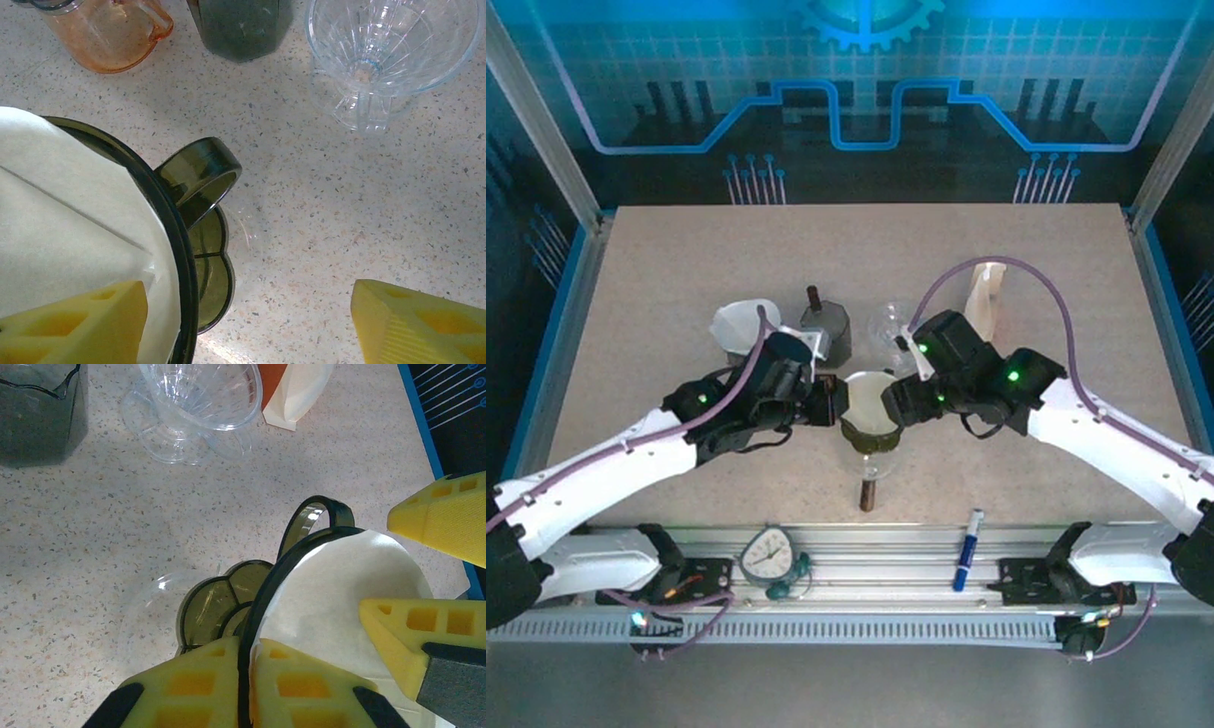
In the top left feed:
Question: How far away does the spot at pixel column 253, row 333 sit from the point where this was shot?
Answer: 9.8 inches

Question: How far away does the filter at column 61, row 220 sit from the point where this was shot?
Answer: 4.0 inches

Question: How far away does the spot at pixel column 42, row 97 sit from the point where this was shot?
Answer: 12.3 inches

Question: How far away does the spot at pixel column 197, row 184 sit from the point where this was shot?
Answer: 3.8 inches

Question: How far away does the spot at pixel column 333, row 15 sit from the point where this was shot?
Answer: 8.2 inches

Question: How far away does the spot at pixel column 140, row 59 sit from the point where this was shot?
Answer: 11.4 inches

